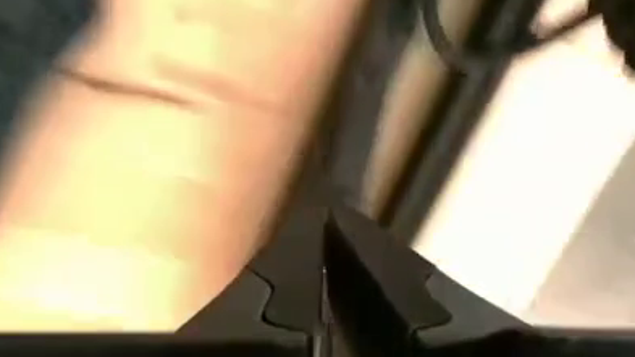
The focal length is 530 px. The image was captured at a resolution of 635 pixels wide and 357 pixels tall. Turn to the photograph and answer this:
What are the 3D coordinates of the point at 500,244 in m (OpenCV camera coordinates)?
(0.109, 0.039, 0.327)

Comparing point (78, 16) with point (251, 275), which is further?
point (78, 16)

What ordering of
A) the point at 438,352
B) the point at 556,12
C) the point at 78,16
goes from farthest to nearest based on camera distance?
the point at 556,12 → the point at 78,16 → the point at 438,352

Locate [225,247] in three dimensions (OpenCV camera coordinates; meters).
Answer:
(-0.049, 0.036, 0.278)

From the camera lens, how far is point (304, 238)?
3.32 inches

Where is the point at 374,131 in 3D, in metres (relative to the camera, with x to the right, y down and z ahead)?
(0.027, -0.023, 0.261)

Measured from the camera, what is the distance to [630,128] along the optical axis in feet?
1.024

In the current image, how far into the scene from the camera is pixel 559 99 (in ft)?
0.949

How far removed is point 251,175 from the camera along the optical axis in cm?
26.2

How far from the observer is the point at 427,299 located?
6.6 cm

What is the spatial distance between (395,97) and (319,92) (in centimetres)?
3.9

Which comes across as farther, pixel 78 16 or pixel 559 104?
pixel 559 104

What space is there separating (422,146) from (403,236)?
55 mm

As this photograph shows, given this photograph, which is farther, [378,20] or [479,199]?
[479,199]

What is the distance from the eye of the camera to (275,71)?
24.0 cm

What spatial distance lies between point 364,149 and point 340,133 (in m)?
0.015

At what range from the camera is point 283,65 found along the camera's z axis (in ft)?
0.786

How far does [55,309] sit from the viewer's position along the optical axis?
269mm

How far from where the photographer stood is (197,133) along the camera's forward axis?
24.4 cm

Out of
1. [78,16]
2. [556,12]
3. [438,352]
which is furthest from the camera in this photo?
[556,12]

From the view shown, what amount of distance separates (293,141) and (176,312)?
4.62 inches

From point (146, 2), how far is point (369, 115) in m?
0.115
